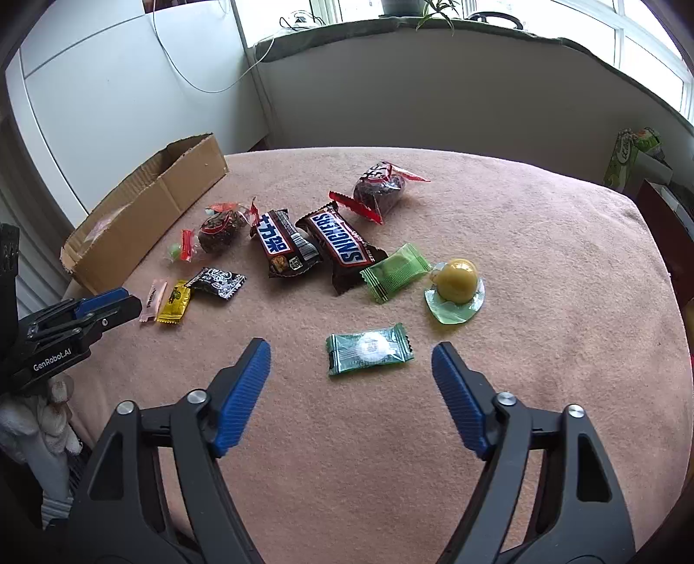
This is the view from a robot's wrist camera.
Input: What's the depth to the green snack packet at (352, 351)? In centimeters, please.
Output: 14.7 centimeters.
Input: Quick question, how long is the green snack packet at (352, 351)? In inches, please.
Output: 1.9 inches.
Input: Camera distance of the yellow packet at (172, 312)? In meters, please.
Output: 0.181 meters.
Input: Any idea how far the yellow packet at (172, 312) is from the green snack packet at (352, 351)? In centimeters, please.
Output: 14.9 centimeters.
